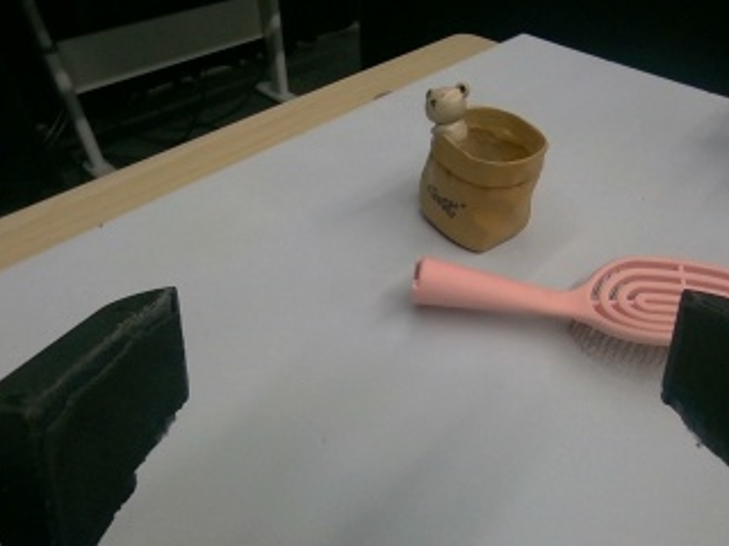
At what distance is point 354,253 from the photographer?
364 millimetres

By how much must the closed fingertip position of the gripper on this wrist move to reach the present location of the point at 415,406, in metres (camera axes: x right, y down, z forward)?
(0.016, 0.067, 0.164)

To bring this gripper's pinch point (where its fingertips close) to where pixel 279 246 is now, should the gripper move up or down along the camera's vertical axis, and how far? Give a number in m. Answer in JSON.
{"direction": "up", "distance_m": 0.027}

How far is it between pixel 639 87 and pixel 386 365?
488 millimetres

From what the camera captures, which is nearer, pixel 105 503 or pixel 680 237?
pixel 105 503

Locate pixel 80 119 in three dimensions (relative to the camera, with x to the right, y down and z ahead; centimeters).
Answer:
(-86.2, -46.8, 152.6)

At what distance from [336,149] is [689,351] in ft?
1.354

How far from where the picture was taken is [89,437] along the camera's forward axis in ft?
0.209

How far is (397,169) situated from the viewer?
0.441 metres

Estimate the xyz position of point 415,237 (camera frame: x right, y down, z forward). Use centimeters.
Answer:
(3.9, -2.7, 37.6)

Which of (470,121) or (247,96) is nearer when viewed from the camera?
(470,121)

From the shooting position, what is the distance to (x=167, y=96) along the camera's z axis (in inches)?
80.13

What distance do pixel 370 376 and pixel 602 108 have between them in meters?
0.424

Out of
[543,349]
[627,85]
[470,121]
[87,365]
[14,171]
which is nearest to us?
[87,365]

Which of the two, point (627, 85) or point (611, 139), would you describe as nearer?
point (611, 139)

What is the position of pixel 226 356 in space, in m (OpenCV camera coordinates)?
(-0.083, 0.050, 0.301)

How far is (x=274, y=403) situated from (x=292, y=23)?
7.498 ft

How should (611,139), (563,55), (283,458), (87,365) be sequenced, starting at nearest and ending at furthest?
(87,365), (283,458), (611,139), (563,55)

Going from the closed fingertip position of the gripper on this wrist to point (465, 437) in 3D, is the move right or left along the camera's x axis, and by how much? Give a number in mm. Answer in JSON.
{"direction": "right", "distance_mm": 41}

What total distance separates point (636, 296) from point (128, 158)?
177.4 centimetres

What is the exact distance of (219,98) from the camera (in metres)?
2.035

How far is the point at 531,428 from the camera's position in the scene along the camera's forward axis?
0.266 m

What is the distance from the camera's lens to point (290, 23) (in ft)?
7.216

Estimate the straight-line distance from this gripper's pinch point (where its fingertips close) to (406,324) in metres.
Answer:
0.206

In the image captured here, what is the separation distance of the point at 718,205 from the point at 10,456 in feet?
1.633

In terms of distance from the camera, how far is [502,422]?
26.9cm

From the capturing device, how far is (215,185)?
422 mm
